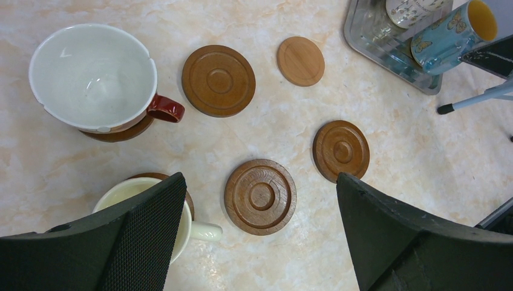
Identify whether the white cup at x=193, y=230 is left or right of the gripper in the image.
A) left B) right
A)
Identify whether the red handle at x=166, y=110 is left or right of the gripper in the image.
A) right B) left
B)
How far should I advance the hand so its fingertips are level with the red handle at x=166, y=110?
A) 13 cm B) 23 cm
A)
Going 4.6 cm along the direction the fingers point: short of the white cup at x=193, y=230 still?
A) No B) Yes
A)
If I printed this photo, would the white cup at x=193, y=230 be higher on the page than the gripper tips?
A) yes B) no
B)
